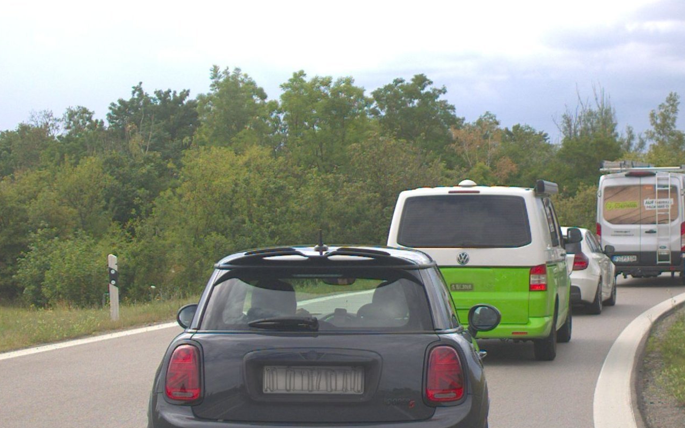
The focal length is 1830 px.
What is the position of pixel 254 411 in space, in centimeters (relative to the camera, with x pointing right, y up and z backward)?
(-41, -92, -853)

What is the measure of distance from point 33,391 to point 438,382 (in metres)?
9.07

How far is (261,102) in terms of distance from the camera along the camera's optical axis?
230 feet

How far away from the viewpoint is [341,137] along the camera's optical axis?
67417 millimetres

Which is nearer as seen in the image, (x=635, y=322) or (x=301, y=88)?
(x=635, y=322)

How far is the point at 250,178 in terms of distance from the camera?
53.9m

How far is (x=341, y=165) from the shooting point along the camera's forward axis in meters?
67.0

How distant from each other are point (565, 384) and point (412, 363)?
9.12 m

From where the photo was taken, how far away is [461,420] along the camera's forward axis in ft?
28.4

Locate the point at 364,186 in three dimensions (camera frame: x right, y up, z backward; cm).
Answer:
(69, 88, -5830)

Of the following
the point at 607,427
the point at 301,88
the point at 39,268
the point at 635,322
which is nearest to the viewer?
the point at 607,427

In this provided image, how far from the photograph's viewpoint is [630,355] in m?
20.9

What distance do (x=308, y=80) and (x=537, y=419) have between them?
176 ft

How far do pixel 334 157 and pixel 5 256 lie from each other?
53.9 feet

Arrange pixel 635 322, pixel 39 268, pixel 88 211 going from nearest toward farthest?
pixel 635 322 → pixel 39 268 → pixel 88 211

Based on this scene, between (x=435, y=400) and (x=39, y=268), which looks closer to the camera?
(x=435, y=400)

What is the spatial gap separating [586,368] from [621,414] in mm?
4618

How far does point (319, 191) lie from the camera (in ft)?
200

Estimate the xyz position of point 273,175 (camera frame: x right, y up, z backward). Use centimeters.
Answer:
(-202, 112, -5415)

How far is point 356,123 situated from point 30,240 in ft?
60.5

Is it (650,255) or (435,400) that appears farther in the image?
(650,255)

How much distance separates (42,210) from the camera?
5525 centimetres

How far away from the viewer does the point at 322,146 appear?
71.6 metres
